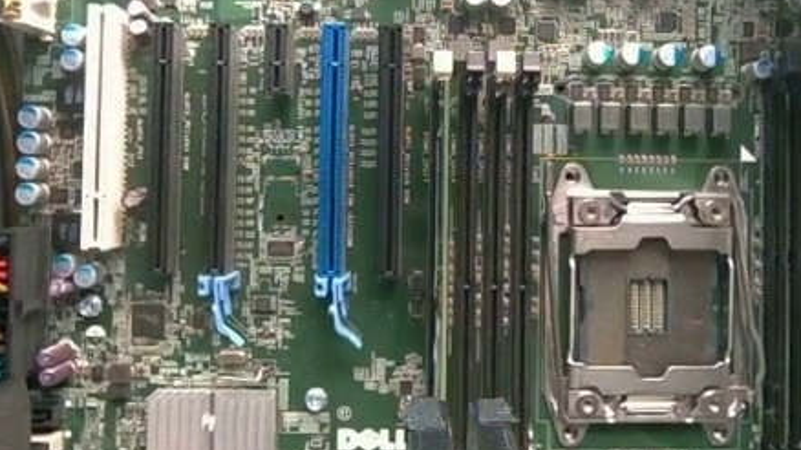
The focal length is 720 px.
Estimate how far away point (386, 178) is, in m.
0.264
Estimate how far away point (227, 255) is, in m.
0.259
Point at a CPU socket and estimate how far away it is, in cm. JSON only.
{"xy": [644, 286], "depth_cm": 26.8}
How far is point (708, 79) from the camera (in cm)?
27.4
